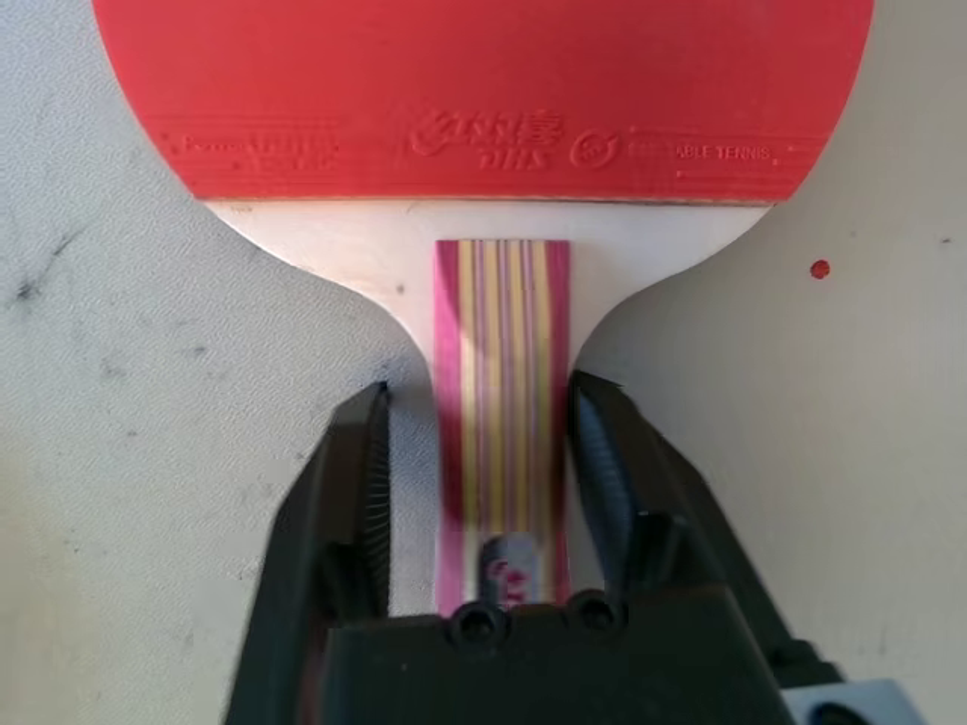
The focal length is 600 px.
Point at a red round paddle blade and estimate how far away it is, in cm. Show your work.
Position in the image: (266, 98)
Edges: (130, 101), (845, 101)
Size in the image = 845 - 130 = 715 px
True size ≈ 13.0 cm
Distance = focal length · true size / size in the image = 600 · 13.0 / 715 = 10.9 cm
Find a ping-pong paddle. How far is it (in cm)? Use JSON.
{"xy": [354, 132], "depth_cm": 10.7}
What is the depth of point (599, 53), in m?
0.104
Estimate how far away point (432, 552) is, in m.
0.144
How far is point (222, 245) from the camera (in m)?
0.131
